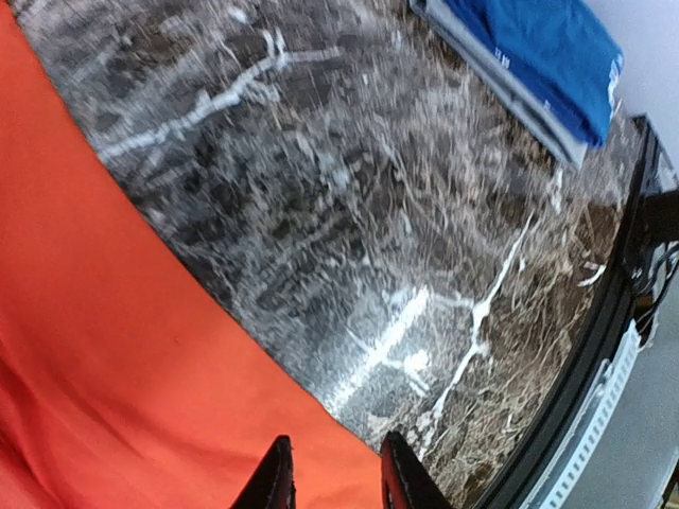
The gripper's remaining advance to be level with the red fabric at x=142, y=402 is 2 in.
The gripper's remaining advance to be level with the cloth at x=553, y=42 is 10 in.
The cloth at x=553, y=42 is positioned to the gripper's right.
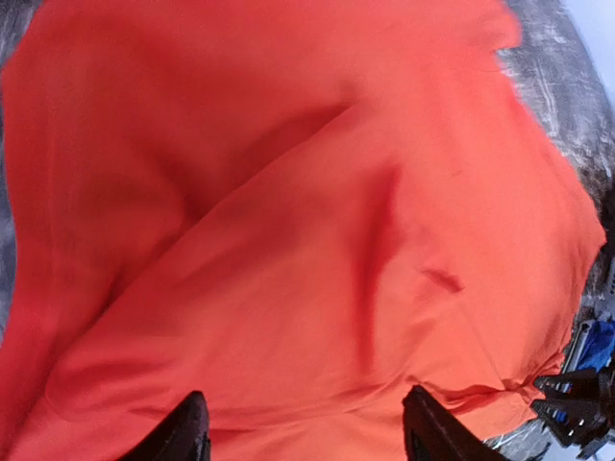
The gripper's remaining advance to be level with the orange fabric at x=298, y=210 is 3 in.
